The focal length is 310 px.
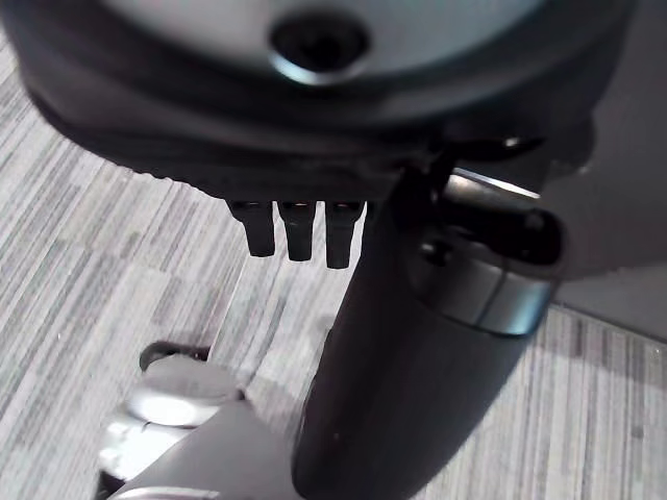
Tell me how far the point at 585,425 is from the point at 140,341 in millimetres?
931

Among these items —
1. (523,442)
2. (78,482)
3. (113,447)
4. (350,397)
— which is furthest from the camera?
(523,442)

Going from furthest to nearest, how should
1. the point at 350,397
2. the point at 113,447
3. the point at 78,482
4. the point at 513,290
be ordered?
the point at 78,482 > the point at 113,447 > the point at 350,397 > the point at 513,290

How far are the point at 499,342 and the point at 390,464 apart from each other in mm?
45

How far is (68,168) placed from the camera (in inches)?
22.97

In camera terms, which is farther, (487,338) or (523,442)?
(523,442)

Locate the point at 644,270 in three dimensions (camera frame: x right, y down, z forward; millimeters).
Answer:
(269, 7, 272)

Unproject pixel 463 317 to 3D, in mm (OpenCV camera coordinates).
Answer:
(20, 9, 50)

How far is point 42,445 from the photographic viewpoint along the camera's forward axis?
483mm

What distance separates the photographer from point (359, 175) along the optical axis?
6.7 cm

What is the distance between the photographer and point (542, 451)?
2.153 ft

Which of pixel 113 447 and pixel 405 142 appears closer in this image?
pixel 405 142

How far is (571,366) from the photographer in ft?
2.37

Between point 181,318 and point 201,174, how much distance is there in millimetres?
563

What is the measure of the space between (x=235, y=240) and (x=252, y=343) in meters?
0.20

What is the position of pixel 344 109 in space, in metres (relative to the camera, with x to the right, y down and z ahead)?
(0.001, -0.025, 0.051)

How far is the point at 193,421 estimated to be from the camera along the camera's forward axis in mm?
244

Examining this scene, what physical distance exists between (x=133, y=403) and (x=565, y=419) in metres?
0.83

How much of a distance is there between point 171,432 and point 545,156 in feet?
0.94

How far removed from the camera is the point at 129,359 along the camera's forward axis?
1.744 ft

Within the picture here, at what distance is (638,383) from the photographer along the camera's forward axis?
2.488ft

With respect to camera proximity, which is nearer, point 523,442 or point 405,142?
point 405,142

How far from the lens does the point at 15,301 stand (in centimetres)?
51.7
